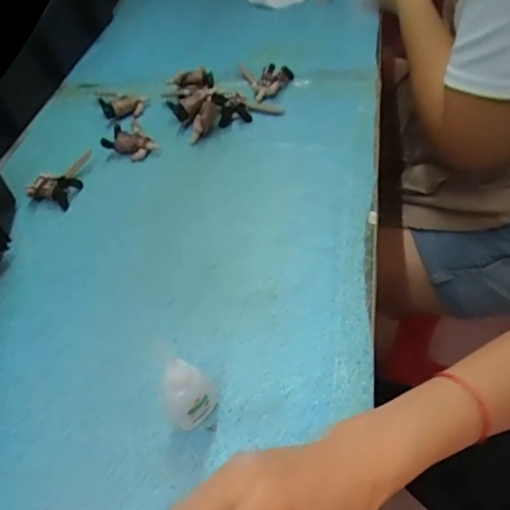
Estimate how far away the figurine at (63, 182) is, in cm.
53.1
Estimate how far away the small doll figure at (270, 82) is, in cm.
61.3
